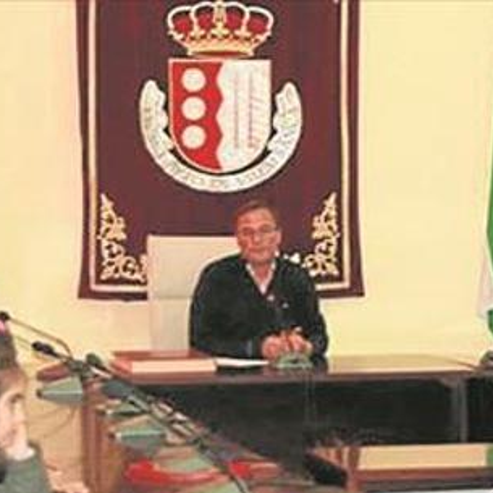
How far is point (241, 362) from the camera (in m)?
8.484
